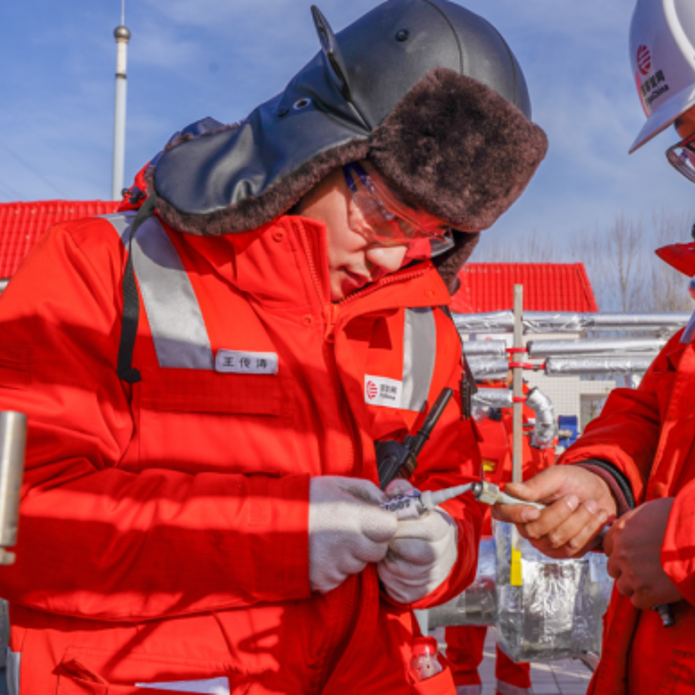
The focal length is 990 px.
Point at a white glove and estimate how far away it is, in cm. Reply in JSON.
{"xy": [419, 552], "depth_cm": 97.4}
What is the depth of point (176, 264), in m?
0.98
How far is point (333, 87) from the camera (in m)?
1.03
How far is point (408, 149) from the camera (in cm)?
101.5
